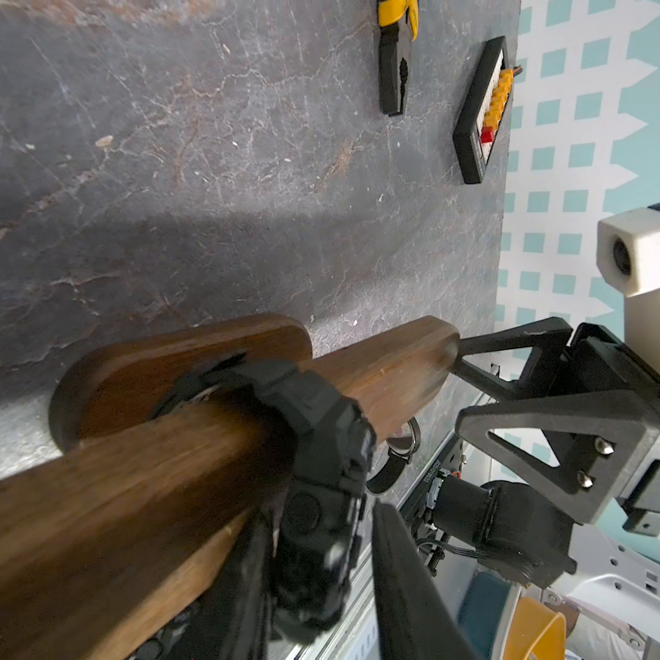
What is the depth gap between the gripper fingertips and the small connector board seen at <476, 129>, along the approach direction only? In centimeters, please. The small connector board seen at <476, 129> is 37 cm ahead.
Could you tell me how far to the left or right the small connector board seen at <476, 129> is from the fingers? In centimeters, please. Approximately 16 cm right.
